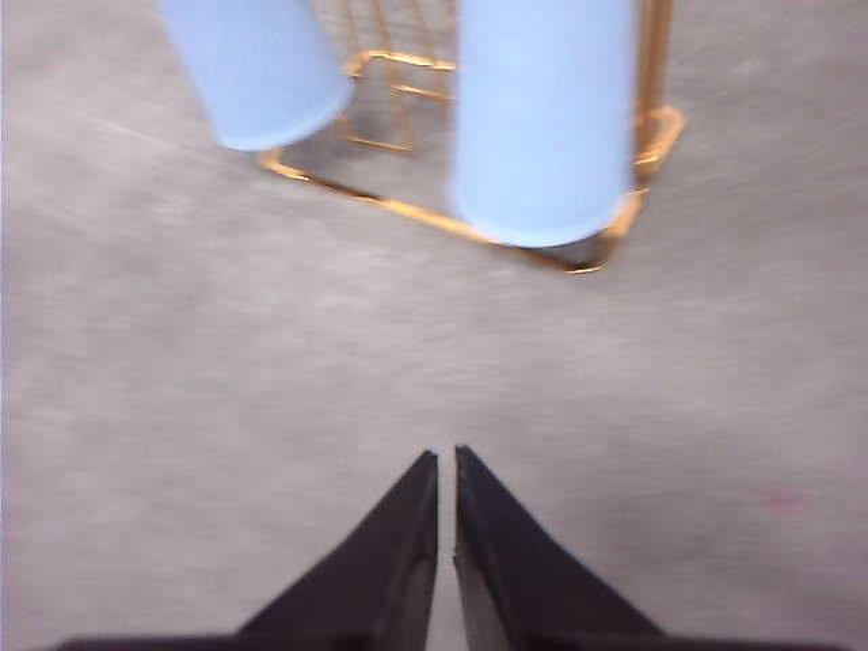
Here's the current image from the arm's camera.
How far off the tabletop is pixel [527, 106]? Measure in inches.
It's 3.9 inches up.

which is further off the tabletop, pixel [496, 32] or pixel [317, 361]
It's pixel [496, 32].

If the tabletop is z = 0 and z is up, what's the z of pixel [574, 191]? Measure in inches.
It's 2.5 inches up.

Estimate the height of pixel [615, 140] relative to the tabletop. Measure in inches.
It's 3.0 inches up.

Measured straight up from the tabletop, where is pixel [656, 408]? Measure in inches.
Its height is 0.0 inches.

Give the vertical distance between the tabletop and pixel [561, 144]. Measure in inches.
It's 3.3 inches up.

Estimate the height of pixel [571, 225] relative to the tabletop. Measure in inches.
It's 1.9 inches up.

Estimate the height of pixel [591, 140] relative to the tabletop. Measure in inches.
Its height is 3.2 inches.

